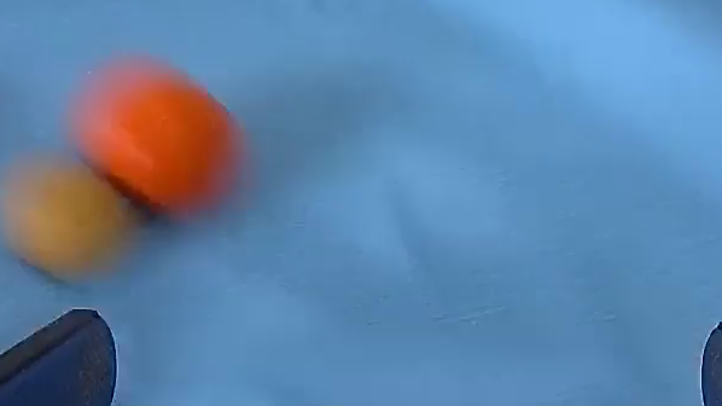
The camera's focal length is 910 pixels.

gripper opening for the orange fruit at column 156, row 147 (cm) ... 4.5
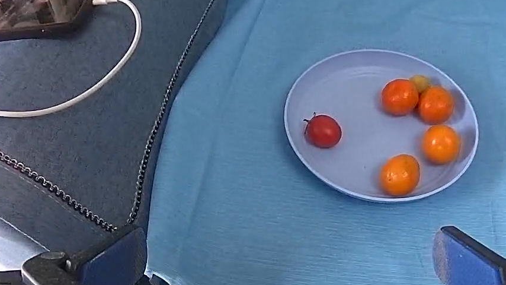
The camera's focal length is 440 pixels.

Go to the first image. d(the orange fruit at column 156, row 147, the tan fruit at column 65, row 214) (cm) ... 2.7
